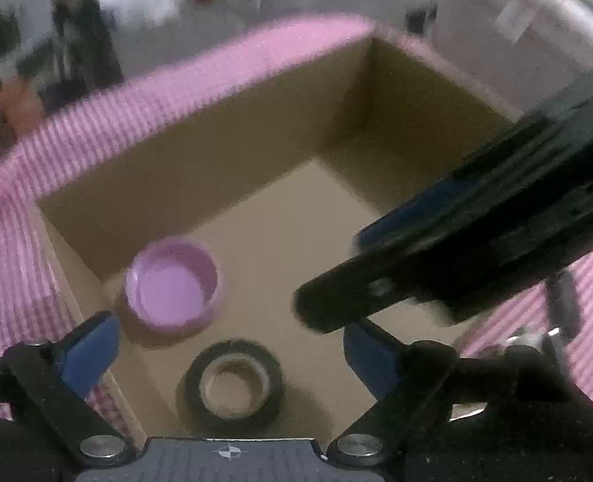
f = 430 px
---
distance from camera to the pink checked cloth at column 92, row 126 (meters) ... 0.39
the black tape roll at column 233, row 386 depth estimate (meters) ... 0.28
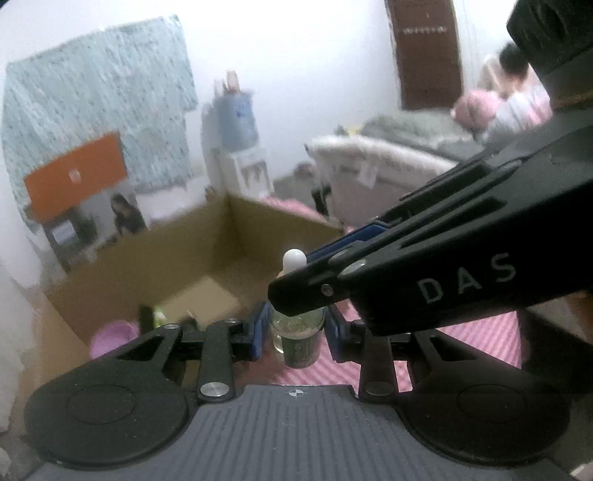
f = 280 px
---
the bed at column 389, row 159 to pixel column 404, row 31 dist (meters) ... 2.68
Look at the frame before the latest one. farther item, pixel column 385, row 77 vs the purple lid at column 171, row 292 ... pixel column 385, row 77
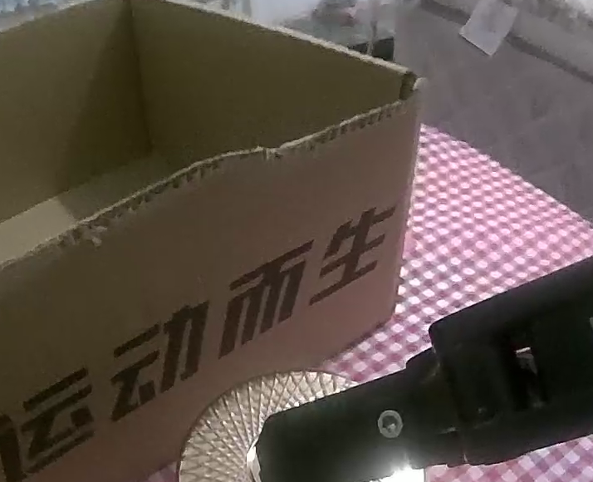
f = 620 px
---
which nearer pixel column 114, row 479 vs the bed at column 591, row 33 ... pixel column 114, row 479
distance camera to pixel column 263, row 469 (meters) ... 0.12
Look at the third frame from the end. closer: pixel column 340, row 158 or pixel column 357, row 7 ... pixel column 340, row 158
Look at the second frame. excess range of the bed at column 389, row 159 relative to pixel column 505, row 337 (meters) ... 0.38
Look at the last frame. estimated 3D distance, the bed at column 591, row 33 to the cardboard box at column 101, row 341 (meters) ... 0.53
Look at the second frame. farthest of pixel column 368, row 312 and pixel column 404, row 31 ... pixel column 404, row 31
